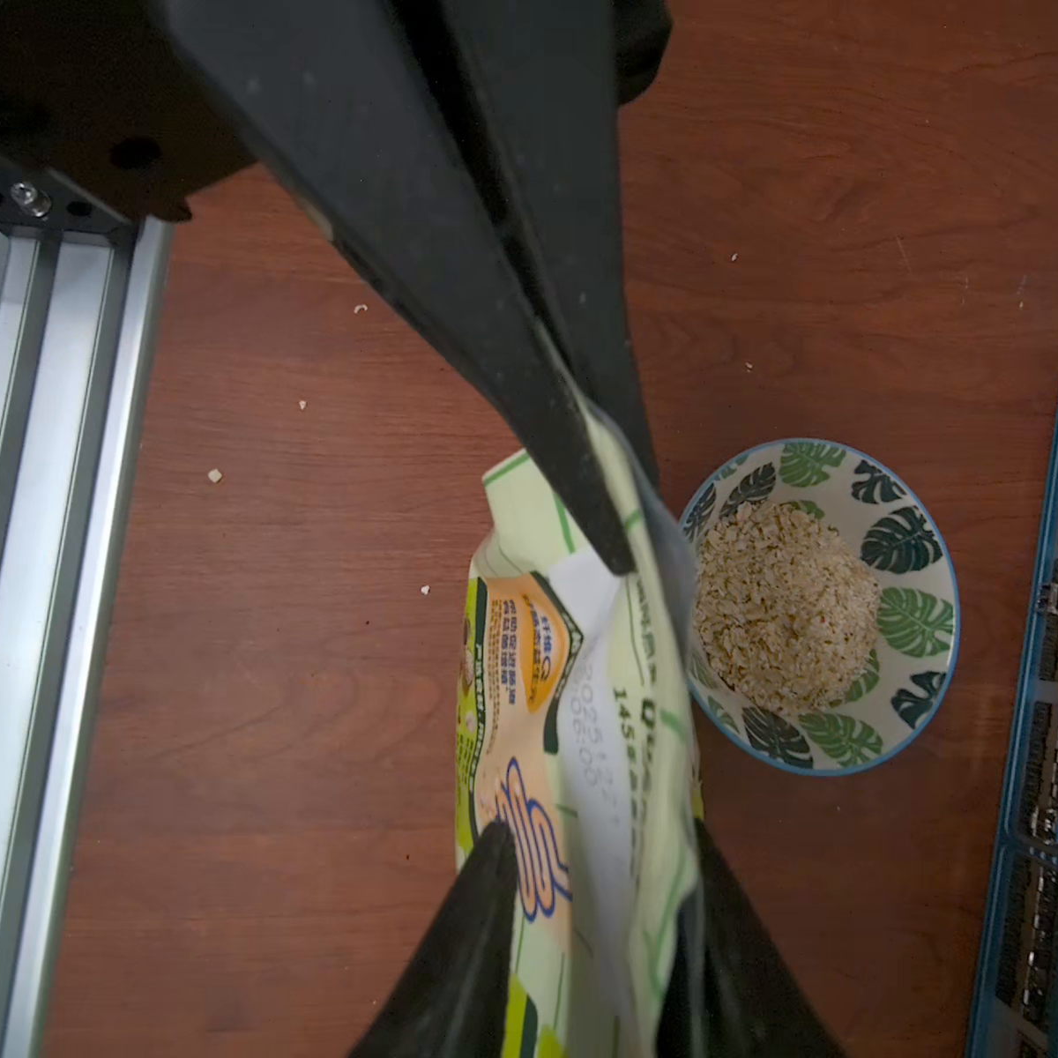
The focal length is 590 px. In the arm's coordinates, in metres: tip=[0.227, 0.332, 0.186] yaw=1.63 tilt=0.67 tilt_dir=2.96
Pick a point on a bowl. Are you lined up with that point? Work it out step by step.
Bowl: pixel (917, 548)
Going straight down, the gripper lands at: (603, 858)
Gap right in the image: about 0.158 m
Gap up in the image: about 0.068 m
Image right, in the arm's axes = (cos(yaw), sin(yaw)) = (cos(1.63), sin(1.63)) = (-0.059, 0.998)
Image up, in the arm's axes = (-sin(yaw), cos(yaw)) = (-0.998, -0.059)
Move = gap right * image right + gap up * image up = 0.158 * (-0.059, 0.998) + 0.068 * (-0.998, -0.059) = (-0.077, 0.154) m
New position = tip + move = (0.227, 0.332) + (-0.077, 0.154) = (0.150, 0.486) m
Length of the move = sqrt((-0.077)^2 + 0.154^2) = 0.172 m
Lined up (within 0.02 m)? 0.172 >= 0.02, so no
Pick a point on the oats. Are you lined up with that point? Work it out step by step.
Oats: pixel (785, 610)
Going straight down, the gripper lands at: (603, 858)
Gap right in the image: about 0.109 m
Gap up in the image: about 0.045 m
Image right, in the arm's axes = (cos(yaw), sin(yaw)) = (cos(1.63), sin(1.63)) = (-0.059, 0.998)
Image up, in the arm's axes = (-sin(yaw), cos(yaw)) = (-0.998, -0.059)
Move = gap right * image right + gap up * image up = 0.109 * (-0.059, 0.998) + 0.045 * (-0.998, -0.059) = (-0.051, 0.106) m
New position = tip + move = (0.227, 0.332) + (-0.051, 0.106) = (0.176, 0.438) m
Length of the move = sqrt((-0.051)^2 + 0.106^2) = 0.118 m
Lined up (within 0.02 m)? 0.118 >= 0.02, so no
